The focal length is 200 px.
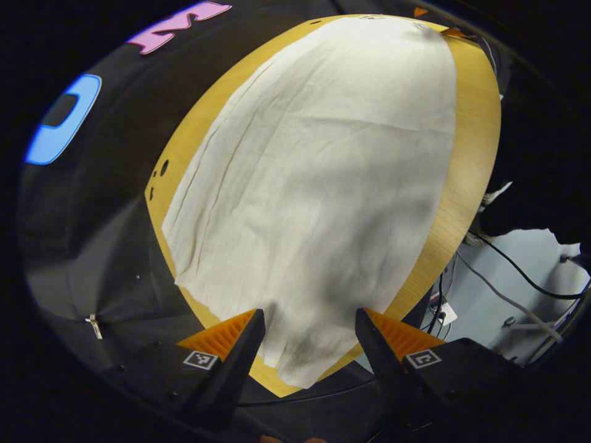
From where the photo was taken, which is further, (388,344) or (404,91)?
(404,91)

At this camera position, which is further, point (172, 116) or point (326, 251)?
point (172, 116)

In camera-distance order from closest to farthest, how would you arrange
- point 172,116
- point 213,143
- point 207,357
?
point 207,357, point 213,143, point 172,116

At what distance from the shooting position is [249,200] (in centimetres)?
23.0

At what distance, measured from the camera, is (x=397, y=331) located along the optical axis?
93 mm

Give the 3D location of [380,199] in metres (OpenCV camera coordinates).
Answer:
(0.069, -0.021, 0.149)

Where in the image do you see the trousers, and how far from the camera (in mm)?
[317, 185], 183 mm

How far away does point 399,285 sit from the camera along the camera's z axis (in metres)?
0.14

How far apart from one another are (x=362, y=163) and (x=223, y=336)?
0.618 feet

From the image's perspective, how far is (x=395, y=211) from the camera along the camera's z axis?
0.14 metres

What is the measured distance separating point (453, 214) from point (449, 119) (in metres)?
0.11

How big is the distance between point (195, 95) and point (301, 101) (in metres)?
0.52

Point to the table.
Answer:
(474, 154)

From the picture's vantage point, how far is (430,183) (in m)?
0.13

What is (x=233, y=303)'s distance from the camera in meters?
0.21

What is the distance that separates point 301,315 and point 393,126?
0.725ft

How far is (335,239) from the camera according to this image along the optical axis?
160mm

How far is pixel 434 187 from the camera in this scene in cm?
13.0

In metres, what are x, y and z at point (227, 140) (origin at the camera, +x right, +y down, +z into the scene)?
(-0.116, -0.153, 0.291)
